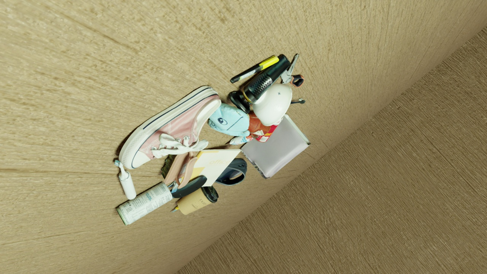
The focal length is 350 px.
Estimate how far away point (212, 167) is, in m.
1.092
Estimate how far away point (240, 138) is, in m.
1.058
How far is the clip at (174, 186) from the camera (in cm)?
107.2
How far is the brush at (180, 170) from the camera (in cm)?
88.7
